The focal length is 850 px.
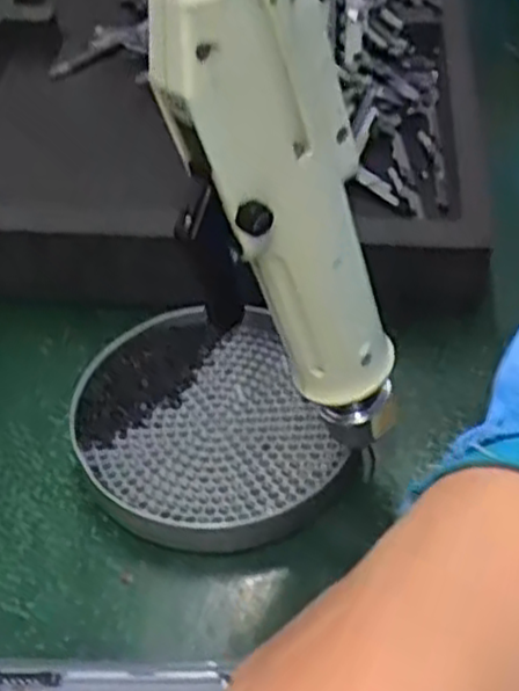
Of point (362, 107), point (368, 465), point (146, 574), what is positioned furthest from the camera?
point (362, 107)

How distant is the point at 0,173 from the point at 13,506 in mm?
193

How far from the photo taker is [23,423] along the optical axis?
0.361 m

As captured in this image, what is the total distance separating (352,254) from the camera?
0.260 meters

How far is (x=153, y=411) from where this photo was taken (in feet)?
1.150

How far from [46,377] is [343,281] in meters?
0.174

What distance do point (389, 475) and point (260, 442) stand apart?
5.3 cm

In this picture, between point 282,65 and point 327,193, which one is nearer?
point 282,65

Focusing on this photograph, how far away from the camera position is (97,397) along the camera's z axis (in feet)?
1.147

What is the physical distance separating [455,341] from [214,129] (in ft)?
0.667

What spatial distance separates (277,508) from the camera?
0.315 m

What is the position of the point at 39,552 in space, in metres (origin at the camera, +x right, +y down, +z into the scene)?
(-0.083, 0.078, 0.315)

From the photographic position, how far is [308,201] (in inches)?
9.18

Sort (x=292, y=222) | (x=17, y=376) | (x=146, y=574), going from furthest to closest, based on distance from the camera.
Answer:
(x=17, y=376) > (x=146, y=574) > (x=292, y=222)

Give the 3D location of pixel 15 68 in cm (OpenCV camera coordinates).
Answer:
(-14.0, -15.8, 49.8)

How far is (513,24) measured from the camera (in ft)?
1.905

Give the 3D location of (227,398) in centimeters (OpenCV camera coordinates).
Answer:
(-1.3, 2.2, 35.5)

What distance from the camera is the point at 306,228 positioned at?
237 mm

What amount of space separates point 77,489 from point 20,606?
2.07 inches

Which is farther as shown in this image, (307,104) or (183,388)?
(183,388)

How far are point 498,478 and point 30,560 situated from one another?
183mm

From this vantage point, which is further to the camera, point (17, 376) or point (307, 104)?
point (17, 376)

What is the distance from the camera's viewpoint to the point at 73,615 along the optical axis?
0.970 feet
